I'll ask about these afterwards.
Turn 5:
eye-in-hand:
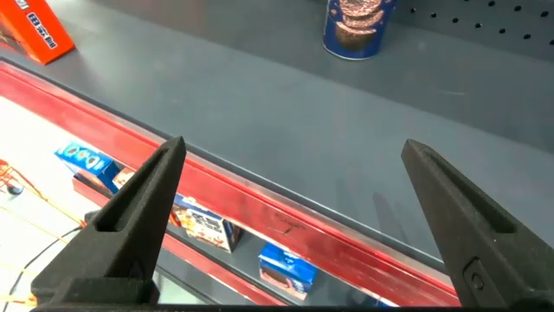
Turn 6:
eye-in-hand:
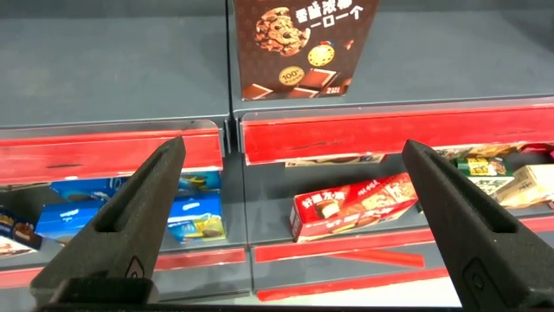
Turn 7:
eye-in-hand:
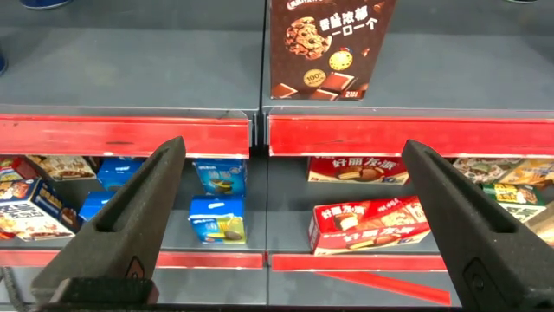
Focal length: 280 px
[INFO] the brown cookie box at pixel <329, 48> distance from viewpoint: 237 millimeters.
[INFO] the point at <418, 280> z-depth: 908 millimeters.
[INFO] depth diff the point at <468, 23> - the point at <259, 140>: 80 millimeters.
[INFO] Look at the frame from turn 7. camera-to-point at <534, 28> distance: 367 millimeters.
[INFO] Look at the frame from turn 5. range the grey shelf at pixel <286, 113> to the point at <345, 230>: 126 millimeters.
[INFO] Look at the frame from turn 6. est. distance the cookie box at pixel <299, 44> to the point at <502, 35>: 264 millimeters.
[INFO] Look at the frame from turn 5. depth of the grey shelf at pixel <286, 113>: 279 millimeters.
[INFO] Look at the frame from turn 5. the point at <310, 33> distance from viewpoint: 358 millimeters.
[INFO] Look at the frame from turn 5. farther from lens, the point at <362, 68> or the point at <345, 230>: The point at <362, 68>.
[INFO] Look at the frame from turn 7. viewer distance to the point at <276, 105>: 279 millimeters.
